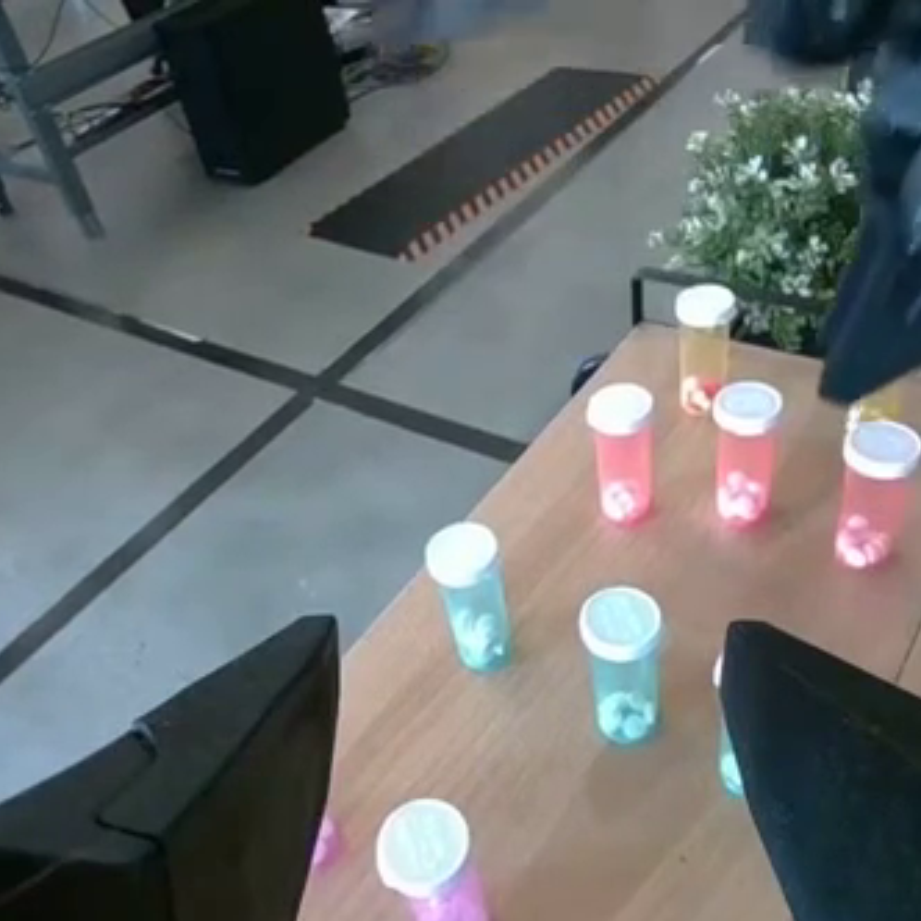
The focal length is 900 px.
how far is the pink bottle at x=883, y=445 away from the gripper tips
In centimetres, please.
27.7 centimetres
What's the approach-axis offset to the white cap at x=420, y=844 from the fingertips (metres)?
0.107 metres
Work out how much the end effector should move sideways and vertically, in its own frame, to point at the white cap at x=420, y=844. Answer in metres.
left: 0.023 metres, down: 0.119 metres
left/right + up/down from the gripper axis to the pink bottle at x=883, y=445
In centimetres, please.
right: 14.7 centimetres, down: 3.8 centimetres
